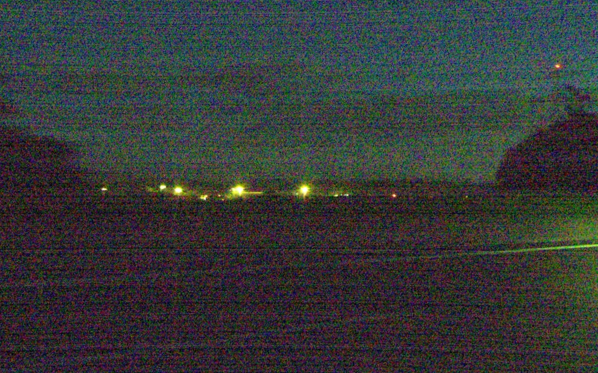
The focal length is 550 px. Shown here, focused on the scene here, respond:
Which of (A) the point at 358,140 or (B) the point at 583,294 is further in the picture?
(A) the point at 358,140

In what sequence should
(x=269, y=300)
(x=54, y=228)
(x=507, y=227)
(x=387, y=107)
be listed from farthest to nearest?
(x=387, y=107) > (x=507, y=227) > (x=54, y=228) > (x=269, y=300)

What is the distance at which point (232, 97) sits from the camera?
115 ft

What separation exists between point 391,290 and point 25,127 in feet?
167

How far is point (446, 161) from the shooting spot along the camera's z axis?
4783 centimetres

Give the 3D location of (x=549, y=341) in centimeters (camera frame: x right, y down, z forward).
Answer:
(252, 152, 602)

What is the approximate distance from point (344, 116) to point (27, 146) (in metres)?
25.2

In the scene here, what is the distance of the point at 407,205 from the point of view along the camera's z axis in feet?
48.6

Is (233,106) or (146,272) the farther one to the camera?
(233,106)

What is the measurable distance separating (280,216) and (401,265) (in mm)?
2669

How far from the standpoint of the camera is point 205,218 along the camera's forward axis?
35.1ft

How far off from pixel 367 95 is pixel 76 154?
954 inches

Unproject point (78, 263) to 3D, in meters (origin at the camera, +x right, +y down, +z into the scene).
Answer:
(-3.71, 1.24, 8.90)

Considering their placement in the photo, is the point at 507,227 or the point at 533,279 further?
the point at 507,227

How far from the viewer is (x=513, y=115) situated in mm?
53455

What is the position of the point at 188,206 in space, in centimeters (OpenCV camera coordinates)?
(-234, 42, 1149)

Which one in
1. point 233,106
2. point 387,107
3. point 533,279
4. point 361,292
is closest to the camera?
point 361,292

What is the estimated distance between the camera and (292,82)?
37.9 metres

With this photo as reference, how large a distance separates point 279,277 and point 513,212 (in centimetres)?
1044

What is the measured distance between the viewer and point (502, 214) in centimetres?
1655

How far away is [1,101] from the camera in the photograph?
49.4 meters

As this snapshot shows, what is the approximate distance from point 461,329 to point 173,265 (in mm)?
5236

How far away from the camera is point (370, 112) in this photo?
42384 millimetres
